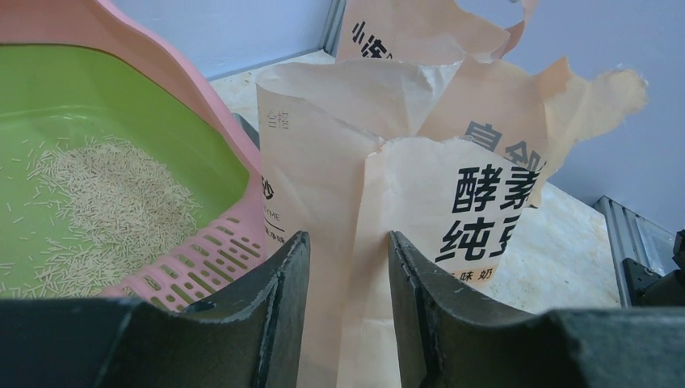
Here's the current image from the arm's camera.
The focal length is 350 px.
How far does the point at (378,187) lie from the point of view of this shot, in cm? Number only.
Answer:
12.9
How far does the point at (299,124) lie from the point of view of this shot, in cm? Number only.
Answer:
12.8
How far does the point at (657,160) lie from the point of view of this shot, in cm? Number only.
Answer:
68.6
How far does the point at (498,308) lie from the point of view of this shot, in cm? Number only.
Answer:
7.4
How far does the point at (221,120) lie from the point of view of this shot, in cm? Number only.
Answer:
29.8
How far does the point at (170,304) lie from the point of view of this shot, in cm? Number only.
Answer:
20.1
